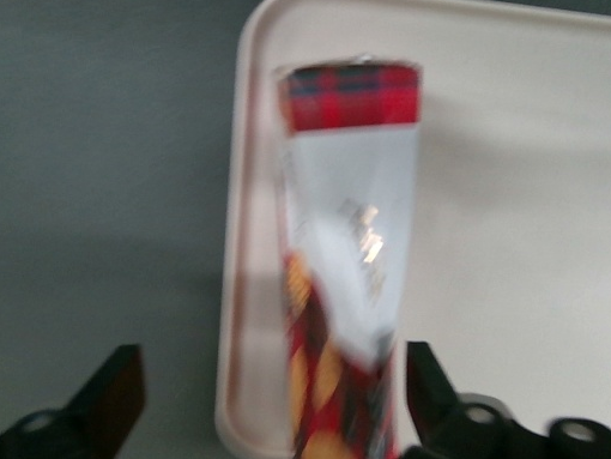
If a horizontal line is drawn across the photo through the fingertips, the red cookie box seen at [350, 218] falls above it.
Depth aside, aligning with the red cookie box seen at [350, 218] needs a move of 3 cm right and 5 cm up.
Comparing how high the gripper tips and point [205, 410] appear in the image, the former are higher.
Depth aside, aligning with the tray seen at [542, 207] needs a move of 14 cm right and 3 cm up.
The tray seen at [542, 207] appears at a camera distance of 25 cm.
